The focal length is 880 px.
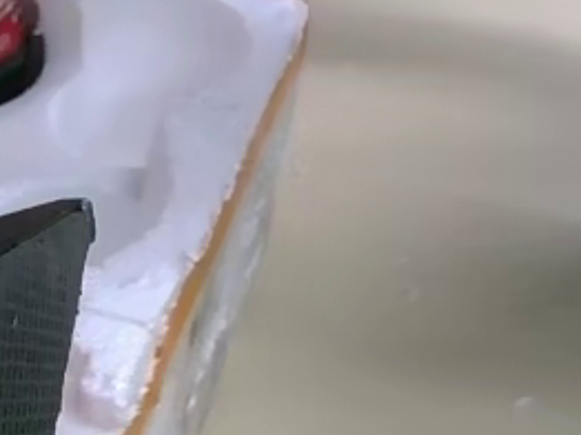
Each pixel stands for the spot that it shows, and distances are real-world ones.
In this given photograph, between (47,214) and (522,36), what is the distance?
1.501ft

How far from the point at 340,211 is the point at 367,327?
0.208 feet

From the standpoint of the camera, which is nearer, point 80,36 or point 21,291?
point 21,291

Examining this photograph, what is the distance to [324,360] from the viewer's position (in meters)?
0.314

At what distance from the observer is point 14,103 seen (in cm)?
30.0

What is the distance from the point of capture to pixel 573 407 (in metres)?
0.307

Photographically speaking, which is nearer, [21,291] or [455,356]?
[21,291]

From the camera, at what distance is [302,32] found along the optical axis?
0.968ft

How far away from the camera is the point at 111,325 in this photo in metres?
0.189

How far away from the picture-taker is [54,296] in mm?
90

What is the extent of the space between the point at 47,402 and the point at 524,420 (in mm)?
241

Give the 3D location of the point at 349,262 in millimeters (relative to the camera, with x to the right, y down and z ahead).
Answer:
(23, 18, 350)

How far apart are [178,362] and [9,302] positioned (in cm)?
14.2

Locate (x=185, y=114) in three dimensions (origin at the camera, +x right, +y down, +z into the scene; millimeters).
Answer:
(-31, -30, 257)

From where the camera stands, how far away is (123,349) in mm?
185

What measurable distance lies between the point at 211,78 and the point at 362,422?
123 millimetres

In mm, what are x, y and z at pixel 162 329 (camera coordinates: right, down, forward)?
(-28, 24, 195)

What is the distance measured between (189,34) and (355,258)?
11.2 centimetres

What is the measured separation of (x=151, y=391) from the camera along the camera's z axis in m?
0.192

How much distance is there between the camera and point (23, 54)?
0.992ft
